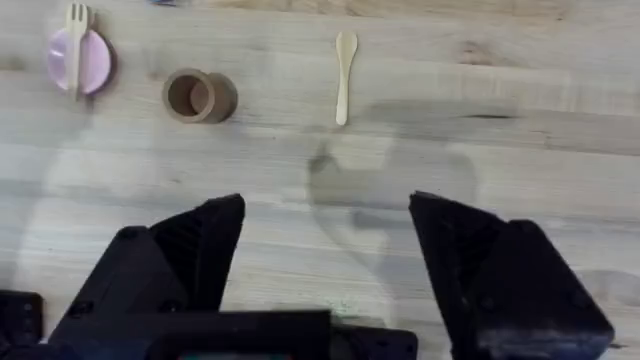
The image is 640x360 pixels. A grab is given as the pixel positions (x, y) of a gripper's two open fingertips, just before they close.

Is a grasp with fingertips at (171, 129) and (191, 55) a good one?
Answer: Yes

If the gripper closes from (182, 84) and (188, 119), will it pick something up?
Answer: No

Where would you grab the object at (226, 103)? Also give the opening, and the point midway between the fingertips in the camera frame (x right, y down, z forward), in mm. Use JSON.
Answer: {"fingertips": [[196, 133], [208, 64]], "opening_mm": 79, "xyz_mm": [-139, -86, 417]}

